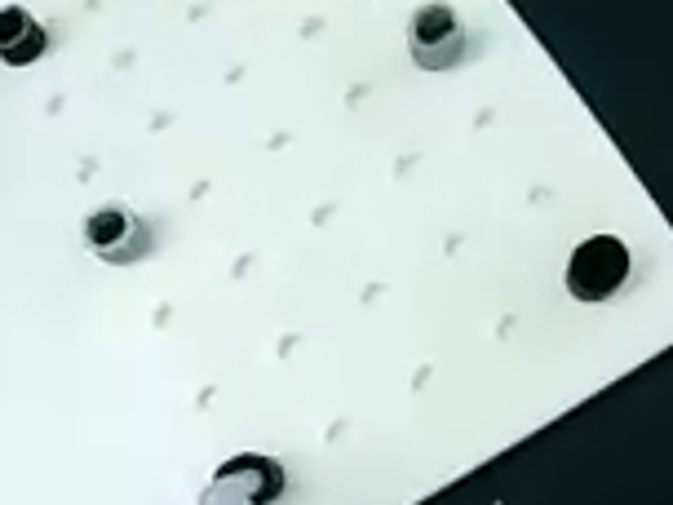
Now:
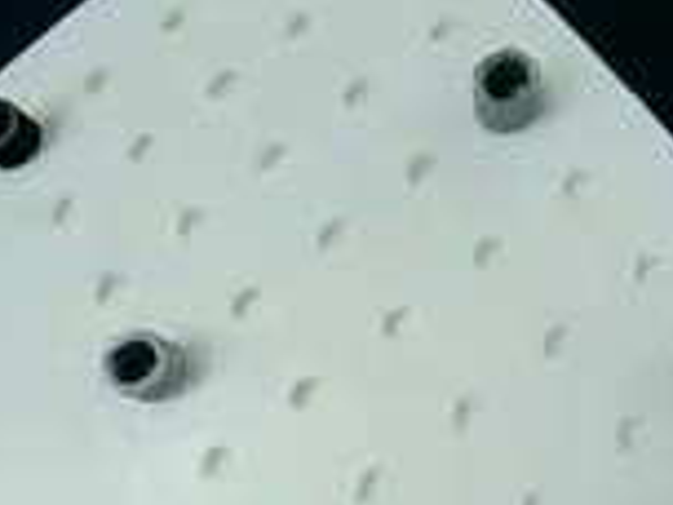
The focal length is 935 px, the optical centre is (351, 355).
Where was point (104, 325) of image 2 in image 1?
[83, 198]
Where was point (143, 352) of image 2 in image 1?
[115, 220]
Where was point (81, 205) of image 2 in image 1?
[72, 101]
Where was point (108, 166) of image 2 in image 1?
[97, 71]
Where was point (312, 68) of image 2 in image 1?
[277, 5]
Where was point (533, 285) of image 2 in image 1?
[439, 196]
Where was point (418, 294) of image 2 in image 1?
[344, 195]
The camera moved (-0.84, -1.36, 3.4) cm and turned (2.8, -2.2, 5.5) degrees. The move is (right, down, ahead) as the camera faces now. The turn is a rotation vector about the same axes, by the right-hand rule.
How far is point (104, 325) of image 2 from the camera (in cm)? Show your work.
Same point in image 1: (83, 198)
Lens distortion: too large to triangulate
Depth by eye ~ 17.3 cm
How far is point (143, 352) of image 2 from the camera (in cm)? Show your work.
Same point in image 1: (115, 220)
Lens distortion: too large to triangulate
Depth by eye ~ 16.2 cm
